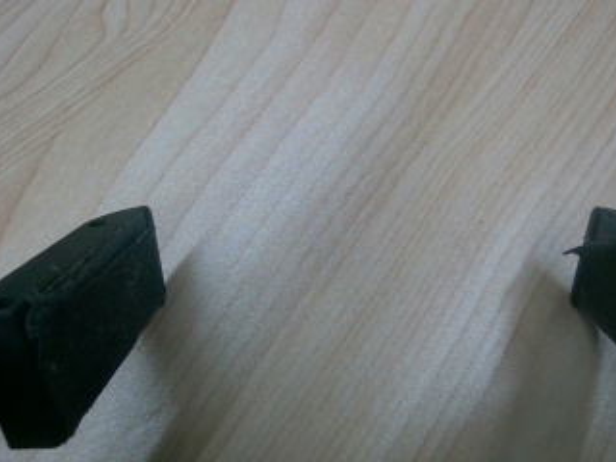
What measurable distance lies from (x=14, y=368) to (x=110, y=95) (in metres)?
0.09

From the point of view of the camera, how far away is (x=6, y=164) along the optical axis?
114 mm

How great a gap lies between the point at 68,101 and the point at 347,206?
8.4 cm

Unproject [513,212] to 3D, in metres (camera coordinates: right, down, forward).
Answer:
(0.051, -0.005, 0.100)

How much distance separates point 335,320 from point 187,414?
3.6 cm

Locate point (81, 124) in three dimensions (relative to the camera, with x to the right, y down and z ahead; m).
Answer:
(-0.061, -0.029, 0.118)

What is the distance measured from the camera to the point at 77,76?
12.4cm

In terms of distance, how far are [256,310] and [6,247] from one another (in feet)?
0.20

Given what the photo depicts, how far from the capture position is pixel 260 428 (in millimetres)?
86

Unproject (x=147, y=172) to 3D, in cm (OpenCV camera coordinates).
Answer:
(-4.1, -1.5, 11.0)

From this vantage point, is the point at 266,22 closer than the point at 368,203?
No

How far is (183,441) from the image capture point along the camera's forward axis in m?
0.09

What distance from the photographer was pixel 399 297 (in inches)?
3.70

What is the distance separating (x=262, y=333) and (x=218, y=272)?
0.02 meters

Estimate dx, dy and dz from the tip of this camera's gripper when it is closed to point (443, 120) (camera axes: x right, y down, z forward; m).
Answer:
(0.019, -0.032, 0.001)

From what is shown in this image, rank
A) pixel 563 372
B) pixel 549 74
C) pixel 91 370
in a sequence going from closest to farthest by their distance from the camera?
pixel 91 370, pixel 563 372, pixel 549 74

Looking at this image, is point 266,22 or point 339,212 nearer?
point 339,212

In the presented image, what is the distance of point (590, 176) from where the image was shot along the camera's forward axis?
103 mm

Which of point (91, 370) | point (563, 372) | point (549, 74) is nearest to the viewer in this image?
point (91, 370)

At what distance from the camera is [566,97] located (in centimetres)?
11.2

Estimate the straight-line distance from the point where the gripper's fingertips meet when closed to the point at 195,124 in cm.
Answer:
5.8

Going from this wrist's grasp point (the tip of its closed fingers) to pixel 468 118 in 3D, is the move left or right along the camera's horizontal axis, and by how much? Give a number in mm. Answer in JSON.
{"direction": "right", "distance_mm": 26}

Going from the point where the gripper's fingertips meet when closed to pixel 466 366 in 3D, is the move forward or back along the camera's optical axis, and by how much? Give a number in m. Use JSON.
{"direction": "back", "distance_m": 0.023}

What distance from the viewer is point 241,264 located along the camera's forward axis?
0.326 ft

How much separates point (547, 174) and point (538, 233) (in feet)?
0.06

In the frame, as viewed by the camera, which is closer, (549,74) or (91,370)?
(91,370)

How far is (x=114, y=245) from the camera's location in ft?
0.24
